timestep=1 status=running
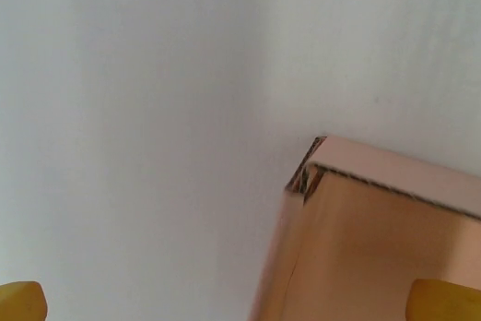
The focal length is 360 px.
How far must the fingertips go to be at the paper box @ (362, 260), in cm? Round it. approximately 6 centimetres
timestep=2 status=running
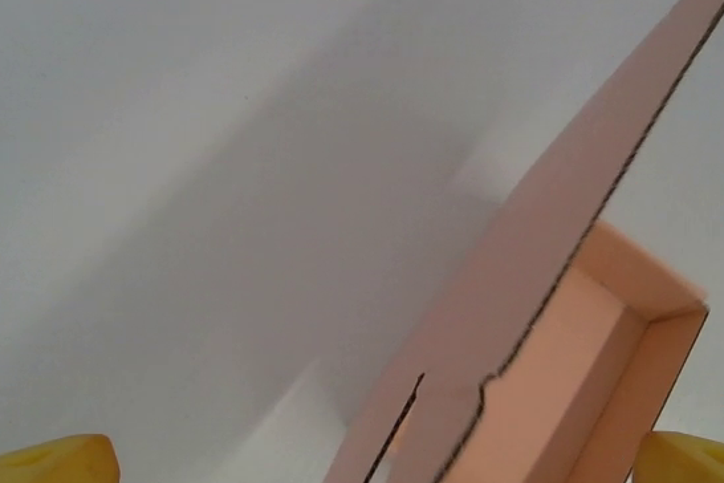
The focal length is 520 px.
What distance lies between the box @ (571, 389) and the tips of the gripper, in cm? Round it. approximately 20 centimetres
